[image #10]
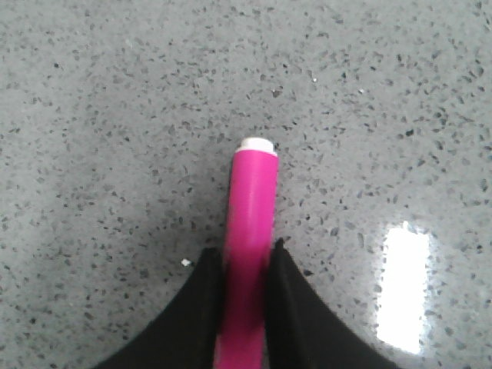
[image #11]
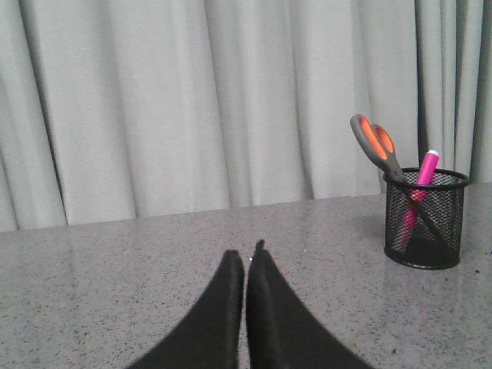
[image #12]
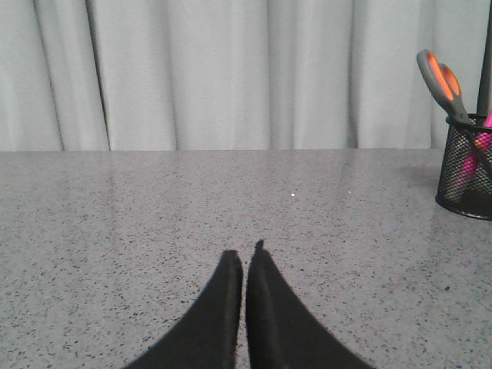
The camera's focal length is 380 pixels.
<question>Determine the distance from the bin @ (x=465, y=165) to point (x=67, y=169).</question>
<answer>Straight line: 49.2 cm.</answer>
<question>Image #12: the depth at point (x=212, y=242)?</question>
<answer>Somewhere near 34.2 cm.</answer>
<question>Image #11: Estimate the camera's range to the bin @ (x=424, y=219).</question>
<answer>41.0 cm or so.</answer>
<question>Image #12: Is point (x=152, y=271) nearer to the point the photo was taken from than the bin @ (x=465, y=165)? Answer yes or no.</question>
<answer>Yes</answer>
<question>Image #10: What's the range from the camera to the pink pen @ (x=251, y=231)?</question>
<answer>Maybe 11.2 cm.</answer>
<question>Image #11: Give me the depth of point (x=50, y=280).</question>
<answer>Roughly 43.6 cm from the viewpoint.</answer>
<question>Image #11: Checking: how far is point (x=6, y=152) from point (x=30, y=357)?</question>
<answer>Close to 36.7 cm.</answer>
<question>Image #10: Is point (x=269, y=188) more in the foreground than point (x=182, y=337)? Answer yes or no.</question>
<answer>No</answer>
